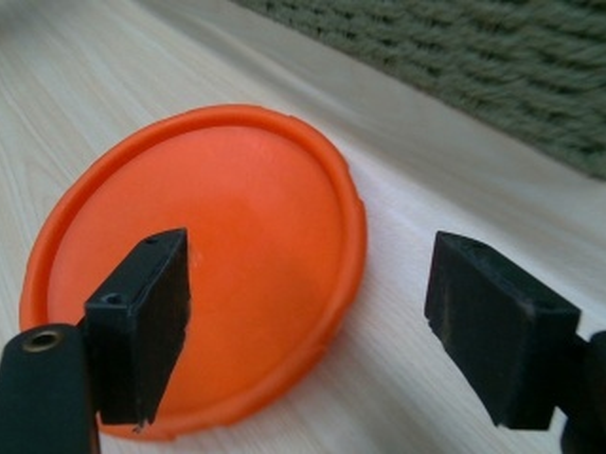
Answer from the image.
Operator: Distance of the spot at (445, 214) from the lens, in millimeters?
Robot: Approx. 173 mm
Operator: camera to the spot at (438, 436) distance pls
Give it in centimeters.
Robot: Approx. 13.4 cm
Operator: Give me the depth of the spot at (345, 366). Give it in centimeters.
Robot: Approx. 15.0 cm
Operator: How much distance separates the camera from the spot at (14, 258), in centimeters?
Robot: Approx. 21.0 cm
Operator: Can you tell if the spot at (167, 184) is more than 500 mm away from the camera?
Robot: No
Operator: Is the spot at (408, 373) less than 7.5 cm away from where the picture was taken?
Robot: No
